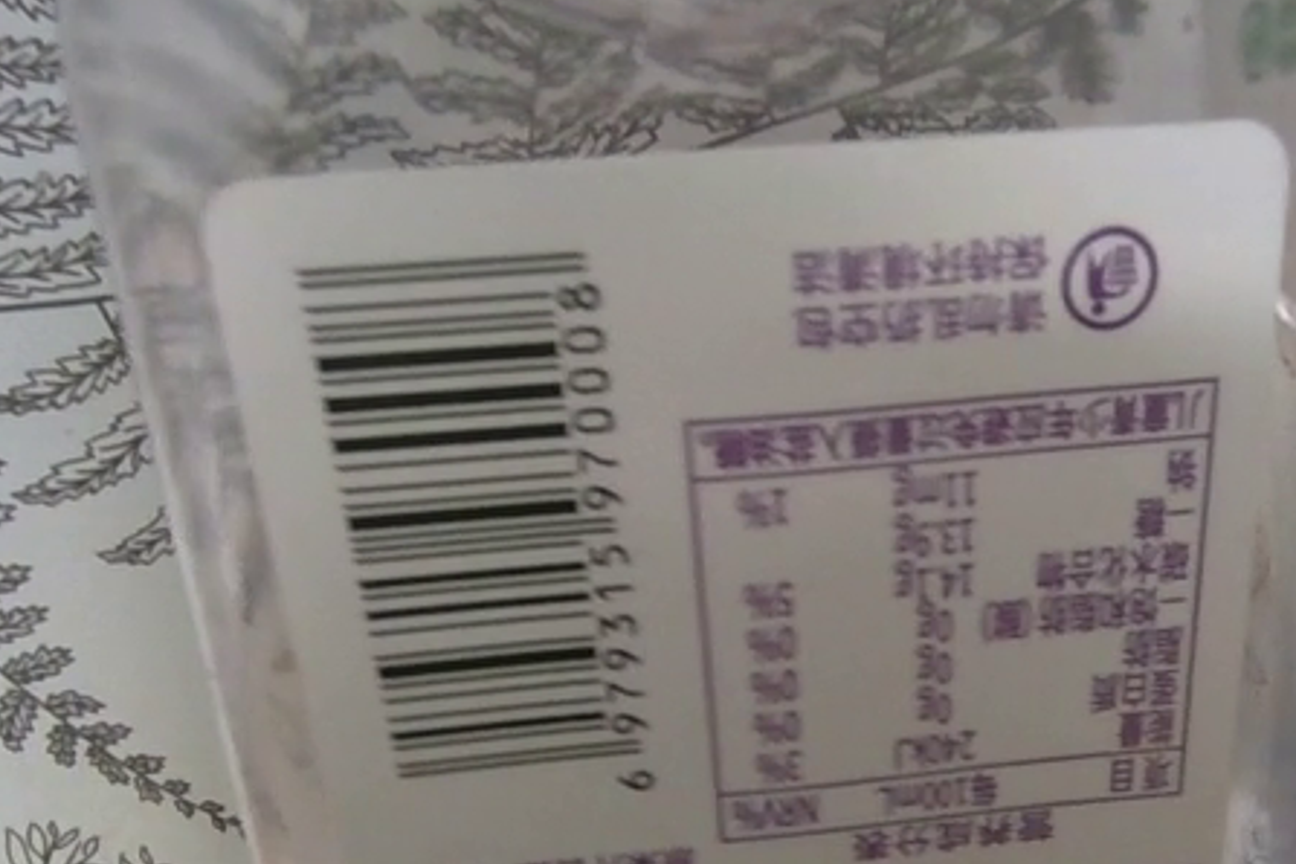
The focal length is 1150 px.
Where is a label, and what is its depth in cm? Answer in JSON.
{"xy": [763, 520], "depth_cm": 5.8}
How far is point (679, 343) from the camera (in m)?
0.06
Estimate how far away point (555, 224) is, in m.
0.05
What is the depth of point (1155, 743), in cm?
6.4
